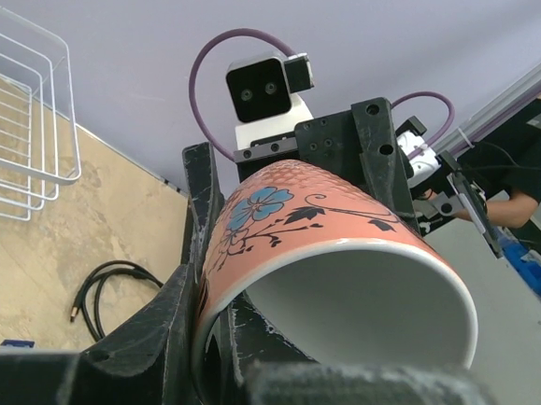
far object the spot at pixel <381, 243> vs the spot at pixel <38, 346>: spot at pixel <38, 346>
the spot at pixel <14, 223> depth from viewpoint (m): 0.45
depth difference (the spot at pixel <313, 287> farther than the spot at pixel <402, 278>) (m): 0.03
